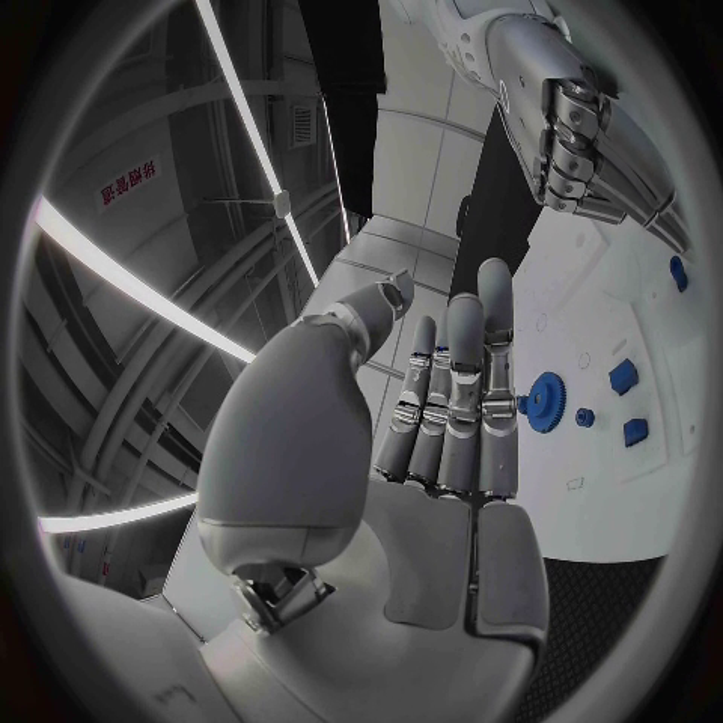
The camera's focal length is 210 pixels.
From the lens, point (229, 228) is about 2.01 m away.
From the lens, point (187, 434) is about 1.64 m away.
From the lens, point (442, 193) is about 1.55 m away.
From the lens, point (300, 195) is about 2.98 m away.
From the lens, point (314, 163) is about 3.01 m away.
